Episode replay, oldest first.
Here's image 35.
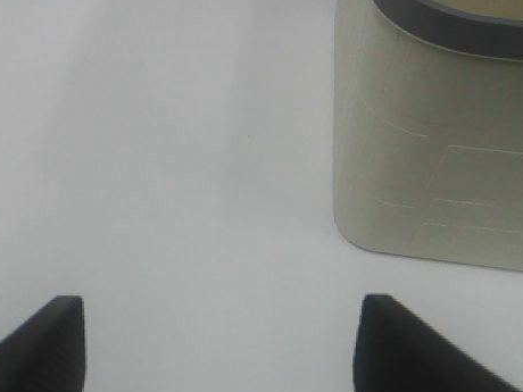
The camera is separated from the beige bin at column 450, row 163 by 348 mm.
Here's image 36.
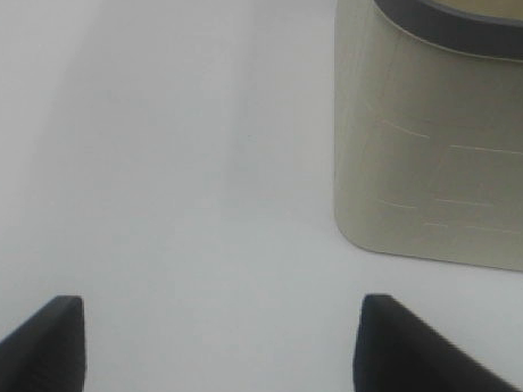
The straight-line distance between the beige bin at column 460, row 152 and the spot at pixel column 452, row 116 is 30 mm.
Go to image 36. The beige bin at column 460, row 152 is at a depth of 340 mm.
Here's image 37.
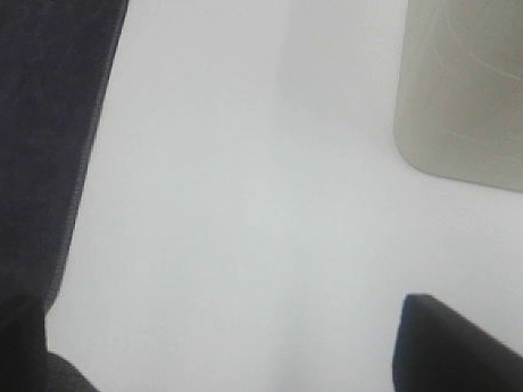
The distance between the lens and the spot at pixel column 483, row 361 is 93 mm.
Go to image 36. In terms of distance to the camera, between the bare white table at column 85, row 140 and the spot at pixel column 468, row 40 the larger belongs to the bare white table at column 85, row 140.
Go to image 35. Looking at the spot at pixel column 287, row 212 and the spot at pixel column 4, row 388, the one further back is the spot at pixel column 287, row 212.
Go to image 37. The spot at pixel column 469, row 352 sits 96 mm from the camera.
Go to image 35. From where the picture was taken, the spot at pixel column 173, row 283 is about 396 mm away.
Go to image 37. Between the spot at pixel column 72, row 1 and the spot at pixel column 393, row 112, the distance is 260 mm.
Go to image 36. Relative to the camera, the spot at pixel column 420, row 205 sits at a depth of 381 mm.
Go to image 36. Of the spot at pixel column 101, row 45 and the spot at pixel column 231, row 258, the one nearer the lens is the spot at pixel column 231, row 258.
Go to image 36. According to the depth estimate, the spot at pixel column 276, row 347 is 375 mm from the camera.
